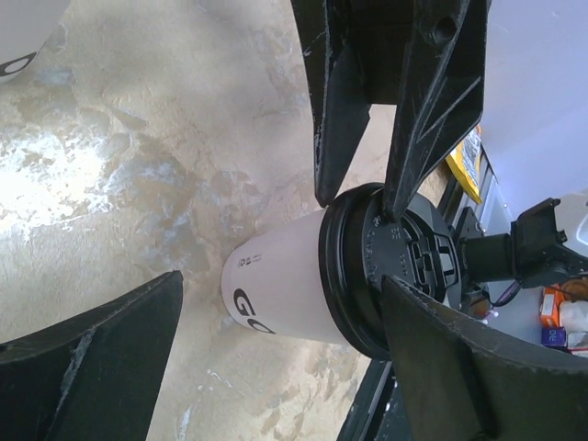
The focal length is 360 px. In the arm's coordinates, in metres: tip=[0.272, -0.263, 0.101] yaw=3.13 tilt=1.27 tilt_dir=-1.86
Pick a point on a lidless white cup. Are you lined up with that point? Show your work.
Lidless white cup: pixel (29, 22)
Where the gripper would land if it went straight down: (180, 300)
Gap right in the picture ≈ -0.100 m
Gap up in the picture ≈ 0.085 m
Picture right, in the arm's axes = (cos(yaw), sin(yaw)) = (cos(3.13), sin(3.13)) = (-1.000, 0.012)
Picture up, in the arm's axes = (-sin(yaw), cos(yaw)) = (-0.012, -1.000)
Move = gap right × picture right + gap up × picture up = -0.100 × (-1.000, 0.012) + 0.085 × (-0.012, -1.000) = (0.099, -0.086) m
Target = tip + move = (0.272, -0.263) + (0.099, -0.086) = (0.371, -0.349) m
Distance to move = √(0.099² + (-0.086)²) = 0.131 m
Lined up (within 0.02 m)? 0.131 ≥ 0.02, so no
